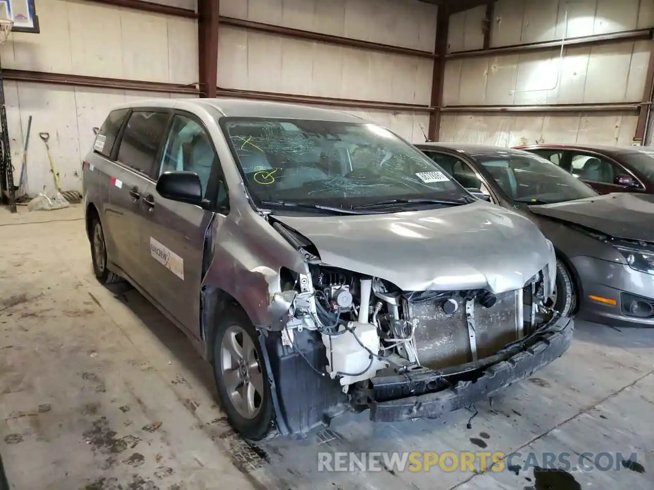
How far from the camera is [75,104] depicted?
350 inches

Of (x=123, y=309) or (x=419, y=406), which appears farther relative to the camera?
(x=123, y=309)

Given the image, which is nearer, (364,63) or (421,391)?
(421,391)

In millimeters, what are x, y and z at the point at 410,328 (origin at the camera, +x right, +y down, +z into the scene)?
(346, 348, 2039)

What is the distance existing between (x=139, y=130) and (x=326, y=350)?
229cm

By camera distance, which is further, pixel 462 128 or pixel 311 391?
pixel 462 128

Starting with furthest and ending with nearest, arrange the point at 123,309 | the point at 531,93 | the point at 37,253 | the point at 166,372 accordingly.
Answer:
the point at 531,93, the point at 37,253, the point at 123,309, the point at 166,372

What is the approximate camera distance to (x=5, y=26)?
7145mm

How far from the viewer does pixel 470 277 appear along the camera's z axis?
6.50ft

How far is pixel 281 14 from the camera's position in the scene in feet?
35.6

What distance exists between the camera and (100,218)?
12.8ft

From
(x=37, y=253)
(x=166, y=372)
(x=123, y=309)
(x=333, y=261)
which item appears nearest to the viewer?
(x=333, y=261)

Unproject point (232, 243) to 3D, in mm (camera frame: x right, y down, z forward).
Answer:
(-419, -8, 2176)

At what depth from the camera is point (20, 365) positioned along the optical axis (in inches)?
115

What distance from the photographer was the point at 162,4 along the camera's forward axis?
9391 mm

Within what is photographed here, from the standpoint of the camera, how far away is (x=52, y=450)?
220 centimetres

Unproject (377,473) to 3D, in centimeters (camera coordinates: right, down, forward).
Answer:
(22, 100, 214)

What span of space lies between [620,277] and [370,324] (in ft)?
7.41

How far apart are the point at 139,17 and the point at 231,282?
897cm

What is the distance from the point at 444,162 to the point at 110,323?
10.7 feet

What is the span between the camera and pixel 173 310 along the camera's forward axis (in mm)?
2775

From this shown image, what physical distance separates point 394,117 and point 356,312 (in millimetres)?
11871

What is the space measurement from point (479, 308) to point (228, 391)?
4.15 ft
